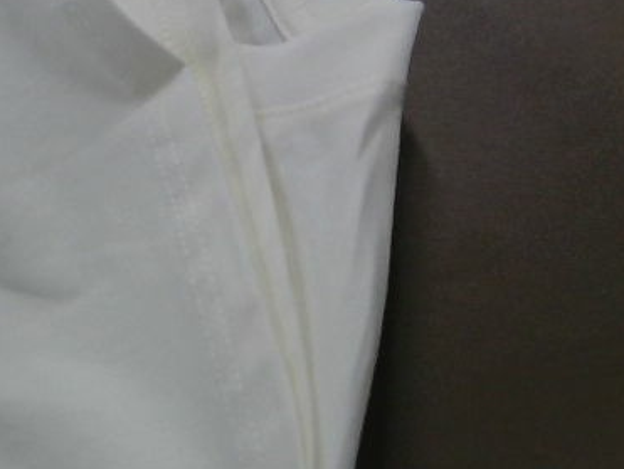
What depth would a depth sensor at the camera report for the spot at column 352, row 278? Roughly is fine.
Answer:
Approx. 24 centimeters
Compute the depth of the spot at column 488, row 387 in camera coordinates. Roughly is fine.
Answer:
Approx. 22 centimeters
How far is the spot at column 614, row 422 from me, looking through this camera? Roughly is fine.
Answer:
Approx. 22 centimeters
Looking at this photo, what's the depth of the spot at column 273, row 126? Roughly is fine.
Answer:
Approx. 24 centimeters
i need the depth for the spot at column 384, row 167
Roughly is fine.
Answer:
Approx. 24 centimeters
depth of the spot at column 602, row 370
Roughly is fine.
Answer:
Approx. 22 centimeters
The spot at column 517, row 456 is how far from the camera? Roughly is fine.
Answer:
Approx. 22 centimeters
